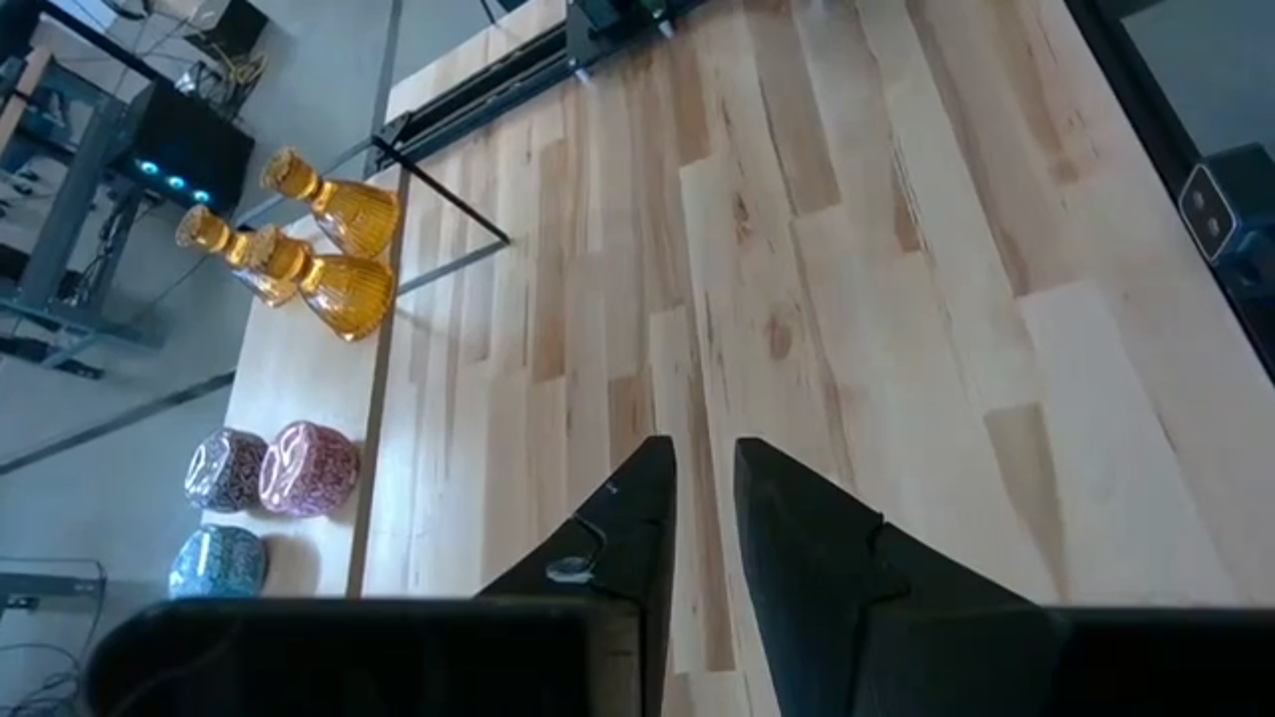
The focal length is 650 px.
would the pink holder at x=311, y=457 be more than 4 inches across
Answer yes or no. No.
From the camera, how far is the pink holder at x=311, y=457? ~16.3 inches.
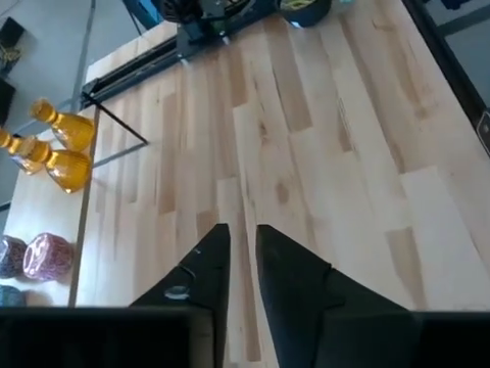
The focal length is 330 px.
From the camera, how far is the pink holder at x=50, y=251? ~16.7 inches.
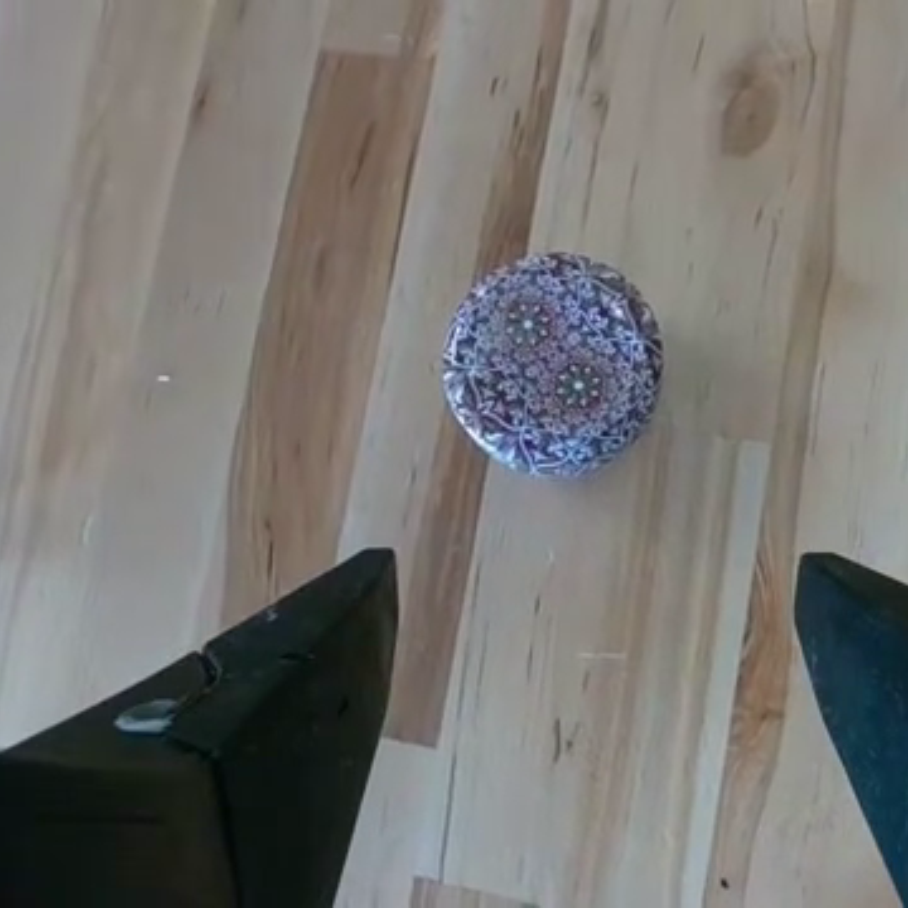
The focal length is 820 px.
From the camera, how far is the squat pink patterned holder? ~9.0 inches.
